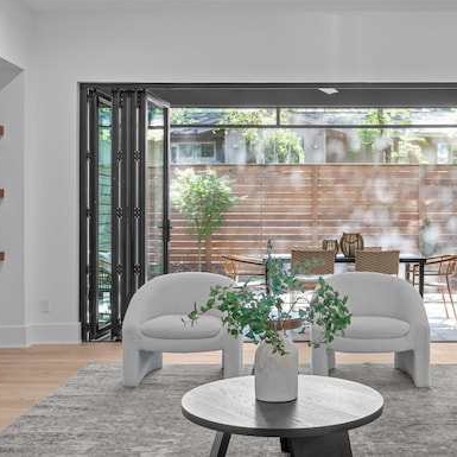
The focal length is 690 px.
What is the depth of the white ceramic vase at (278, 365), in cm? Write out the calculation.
Edges: (279, 331), (279, 402)
Real span ≈ 28.9 cm
Span in pixels = 402 - 331 = 71 px
Depth = focal length × real span / span in pixels = 690 × 28.9 / 71 = 280.9 cm
